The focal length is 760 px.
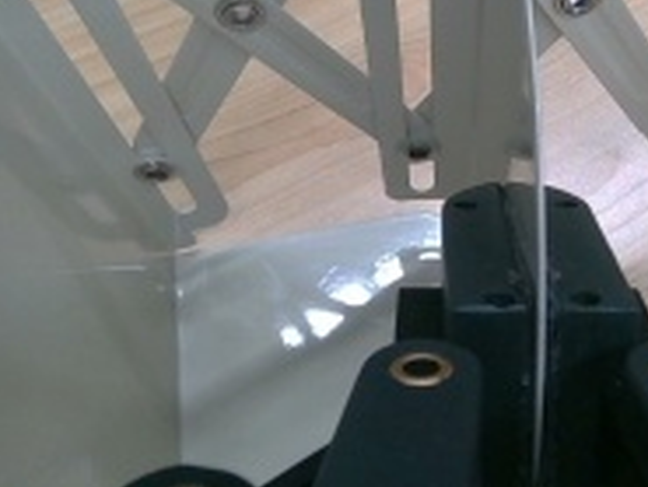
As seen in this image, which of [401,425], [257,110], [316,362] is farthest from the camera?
[257,110]

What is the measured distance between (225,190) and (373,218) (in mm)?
48

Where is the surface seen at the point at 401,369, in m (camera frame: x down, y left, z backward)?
(0.012, -0.008, -0.073)

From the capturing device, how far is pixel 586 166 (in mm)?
234

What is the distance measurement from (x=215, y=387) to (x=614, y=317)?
163 mm

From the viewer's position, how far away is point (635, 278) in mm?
217

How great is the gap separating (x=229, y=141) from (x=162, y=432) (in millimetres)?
96

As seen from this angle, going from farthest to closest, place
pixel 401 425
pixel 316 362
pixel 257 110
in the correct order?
pixel 257 110 > pixel 316 362 > pixel 401 425

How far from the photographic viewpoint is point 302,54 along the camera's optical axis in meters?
0.135

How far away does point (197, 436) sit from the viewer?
21.9 centimetres

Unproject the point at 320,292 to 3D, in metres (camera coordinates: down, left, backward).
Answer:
(0.014, 0.000, -0.230)

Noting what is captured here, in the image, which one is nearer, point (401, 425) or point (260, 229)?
point (401, 425)

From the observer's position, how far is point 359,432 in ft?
0.213

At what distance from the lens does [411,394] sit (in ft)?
0.226

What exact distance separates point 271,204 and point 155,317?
0.167 ft

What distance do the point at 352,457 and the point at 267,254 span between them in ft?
0.580

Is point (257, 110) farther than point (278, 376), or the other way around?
point (257, 110)

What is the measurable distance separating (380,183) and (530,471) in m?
0.168

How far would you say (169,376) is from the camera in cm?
22.0

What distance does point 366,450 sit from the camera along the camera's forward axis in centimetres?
6.3

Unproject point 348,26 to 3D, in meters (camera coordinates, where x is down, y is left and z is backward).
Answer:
(-0.078, -0.009, -0.269)

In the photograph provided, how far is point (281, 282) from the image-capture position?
23.3 cm
